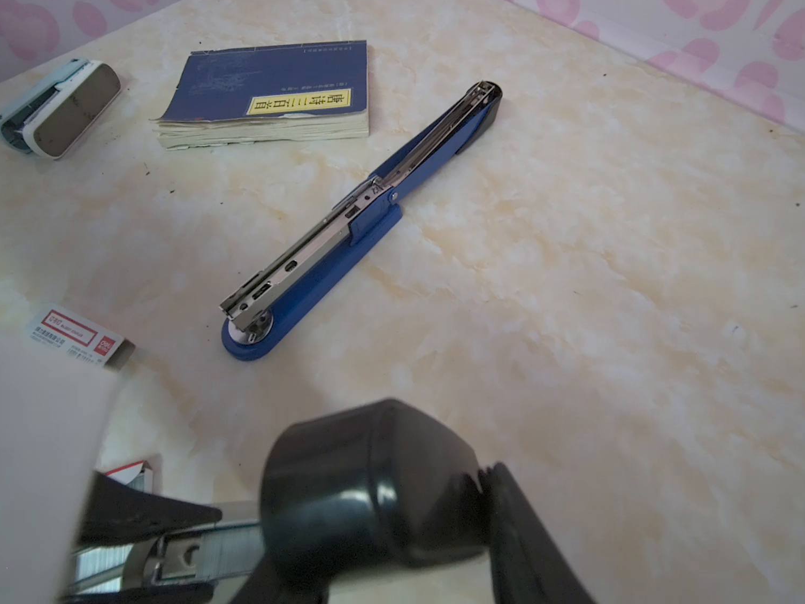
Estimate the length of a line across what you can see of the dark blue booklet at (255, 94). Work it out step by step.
Physical size ≈ 18.3 cm
Opposite edges: (172, 100), (367, 87)
Size in the image = √((367 − 172)² + (100 − 87)²) = 195 px
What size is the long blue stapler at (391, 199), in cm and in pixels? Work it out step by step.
Physical size ≈ 27.6 cm
Opposite edges: (224, 345), (497, 108)
Size in the image = √((497 − 224)² + (345 − 108)²) = 362 px
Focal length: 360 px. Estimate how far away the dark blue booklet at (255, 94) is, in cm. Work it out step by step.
Distance from the camera = focal length × physical size ÷ size in the image = 360 × 18.3 ÷ 195 = 33.8 cm
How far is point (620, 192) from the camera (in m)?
0.29
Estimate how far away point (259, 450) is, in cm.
20.8
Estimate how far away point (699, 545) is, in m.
0.18
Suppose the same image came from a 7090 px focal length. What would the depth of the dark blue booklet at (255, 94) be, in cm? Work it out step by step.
Distance from the camera = focal length × physical size ÷ size in the image = 7090 × 18.3 ÷ 195 = 665.4 cm
